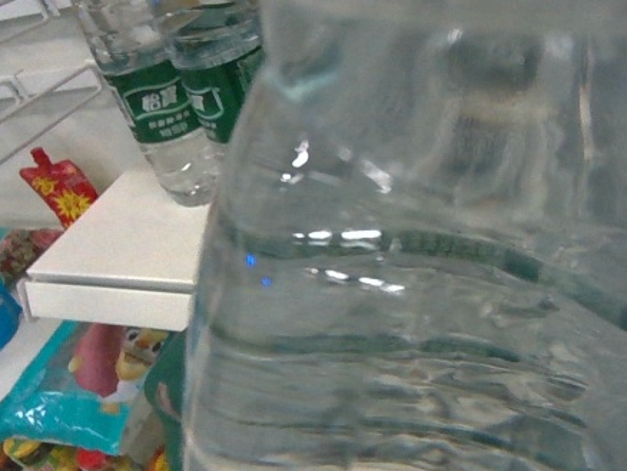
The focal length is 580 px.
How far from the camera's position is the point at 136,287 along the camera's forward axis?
1.375 ft

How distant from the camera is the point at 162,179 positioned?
0.46 metres

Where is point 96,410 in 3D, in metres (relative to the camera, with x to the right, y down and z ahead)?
(-0.223, 0.181, 0.622)

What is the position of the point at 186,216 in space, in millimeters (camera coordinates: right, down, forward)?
(-97, -15, 457)

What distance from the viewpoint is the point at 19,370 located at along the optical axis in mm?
760

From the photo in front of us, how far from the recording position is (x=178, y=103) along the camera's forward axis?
0.41 meters

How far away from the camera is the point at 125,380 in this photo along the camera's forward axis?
0.64 m

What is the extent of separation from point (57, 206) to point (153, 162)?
1.726ft

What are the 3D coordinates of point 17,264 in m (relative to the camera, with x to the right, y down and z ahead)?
(-0.446, 0.043, 0.914)

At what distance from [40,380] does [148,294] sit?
36.4 centimetres

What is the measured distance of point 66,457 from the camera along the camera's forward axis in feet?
3.10

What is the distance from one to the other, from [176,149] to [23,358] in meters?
0.49

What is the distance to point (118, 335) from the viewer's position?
2.252 feet

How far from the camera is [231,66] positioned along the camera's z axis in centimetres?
35.6

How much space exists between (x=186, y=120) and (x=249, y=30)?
9.7 cm

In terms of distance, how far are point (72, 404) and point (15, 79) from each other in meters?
0.43

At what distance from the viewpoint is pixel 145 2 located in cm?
37.3
